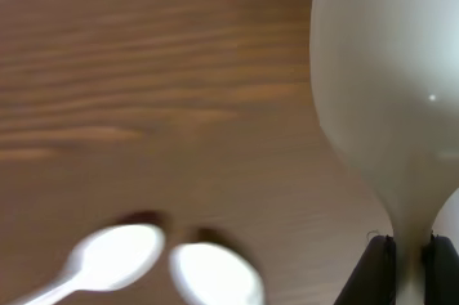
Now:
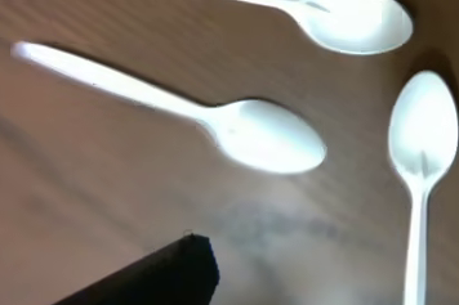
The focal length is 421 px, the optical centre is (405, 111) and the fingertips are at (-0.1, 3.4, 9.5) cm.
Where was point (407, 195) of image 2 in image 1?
out of view
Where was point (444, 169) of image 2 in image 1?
[257, 297]
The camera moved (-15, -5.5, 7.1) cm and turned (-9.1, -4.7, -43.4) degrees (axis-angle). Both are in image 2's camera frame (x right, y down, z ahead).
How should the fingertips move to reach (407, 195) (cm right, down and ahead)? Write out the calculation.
Match in image 1: out of view, so can't triangulate
Estimated depth ≈ 23.8 cm
Right of the camera = (x - centre x) × depth / focal length = (407 - 405) × 23.8 / 421 = 0.1 cm
Down from the camera = (y - centre y) × depth / focal length = (195 - 111) × 23.8 / 421 = 4.7 cm
Offset = (right, down, depth) - fingertips = (0.1, 4.7, 23.8) - (-0.1, 3.4, 9.5) = (0.2, 1.3, 14.3) cm
If I closed now, would that point be between the fingertips? no
